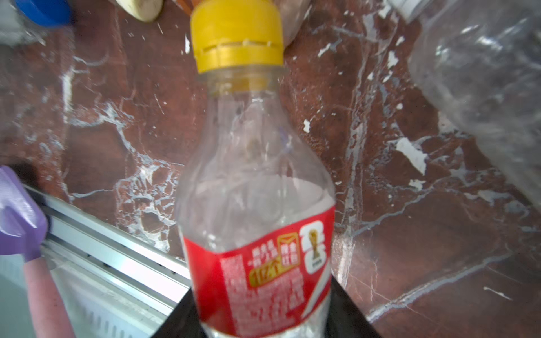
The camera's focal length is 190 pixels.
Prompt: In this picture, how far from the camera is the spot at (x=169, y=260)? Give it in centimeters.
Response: 18.8

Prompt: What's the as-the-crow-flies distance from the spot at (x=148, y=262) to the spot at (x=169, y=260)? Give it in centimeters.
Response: 2.7

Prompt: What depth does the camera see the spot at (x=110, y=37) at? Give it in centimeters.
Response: 17.4

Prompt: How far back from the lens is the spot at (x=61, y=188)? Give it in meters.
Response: 0.211

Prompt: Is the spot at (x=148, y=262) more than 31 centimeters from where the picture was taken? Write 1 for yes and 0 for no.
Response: 0

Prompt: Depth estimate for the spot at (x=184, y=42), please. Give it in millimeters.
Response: 159

